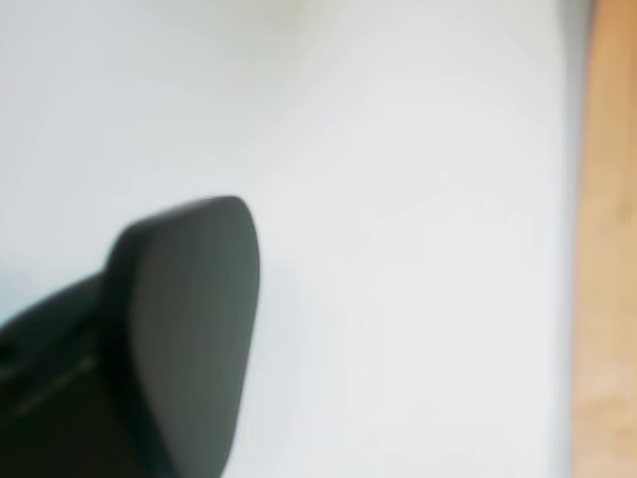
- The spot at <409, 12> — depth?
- 19.9 centimeters
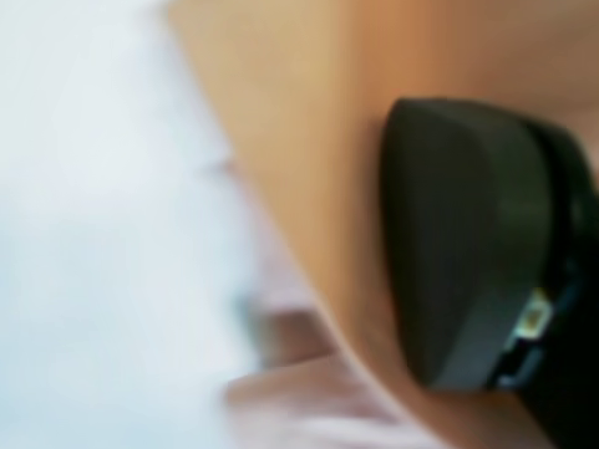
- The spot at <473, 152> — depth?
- 8.1 centimeters
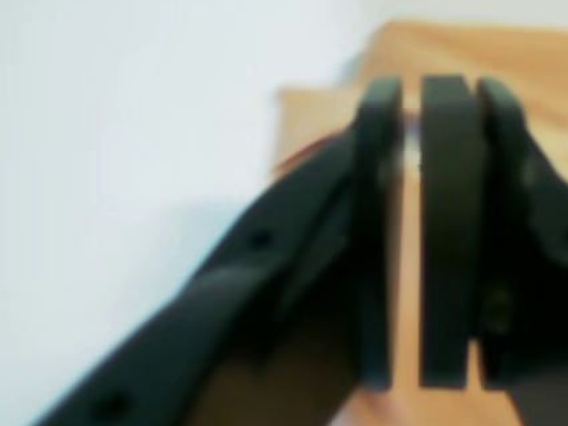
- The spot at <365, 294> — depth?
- 9.7 centimeters
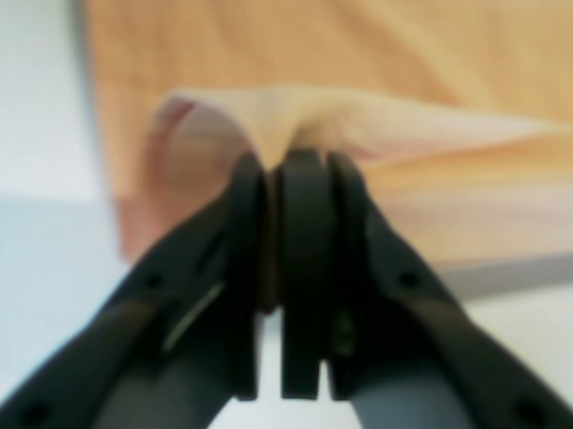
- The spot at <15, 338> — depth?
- 16.0 centimeters
